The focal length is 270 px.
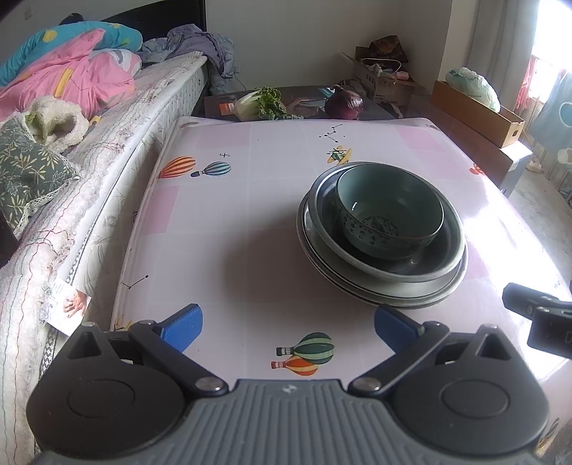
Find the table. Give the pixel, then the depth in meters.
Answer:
[229, 222], 0.325 meters

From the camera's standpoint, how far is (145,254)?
0.948 feet

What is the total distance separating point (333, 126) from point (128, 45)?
1.036 metres

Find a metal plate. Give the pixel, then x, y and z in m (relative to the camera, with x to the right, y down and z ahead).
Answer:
[434, 299], at (0.135, 0.050, 0.216)

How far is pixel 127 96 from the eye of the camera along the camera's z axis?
1.957 feet

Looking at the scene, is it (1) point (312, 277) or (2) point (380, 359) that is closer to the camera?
(2) point (380, 359)

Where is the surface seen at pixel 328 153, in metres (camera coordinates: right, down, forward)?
(0.068, -0.157, 0.436)

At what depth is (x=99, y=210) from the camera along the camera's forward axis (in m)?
0.361

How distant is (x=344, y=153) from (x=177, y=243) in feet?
1.021

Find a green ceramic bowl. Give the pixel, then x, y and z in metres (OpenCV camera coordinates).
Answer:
(388, 215), at (0.118, -0.035, 0.299)

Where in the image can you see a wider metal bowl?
(386, 267)

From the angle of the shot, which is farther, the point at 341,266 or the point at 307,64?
the point at 307,64

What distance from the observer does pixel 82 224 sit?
295 mm

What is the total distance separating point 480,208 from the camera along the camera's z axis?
361mm

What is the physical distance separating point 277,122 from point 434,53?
1366 mm

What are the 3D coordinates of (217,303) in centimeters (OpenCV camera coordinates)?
(-7.0, 5.7, 25.3)

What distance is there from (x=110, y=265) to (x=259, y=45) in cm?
172.3

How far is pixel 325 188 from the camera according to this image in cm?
27.6

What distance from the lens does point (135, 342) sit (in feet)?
0.259

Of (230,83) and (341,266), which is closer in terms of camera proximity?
(341,266)

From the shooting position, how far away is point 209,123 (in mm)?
545
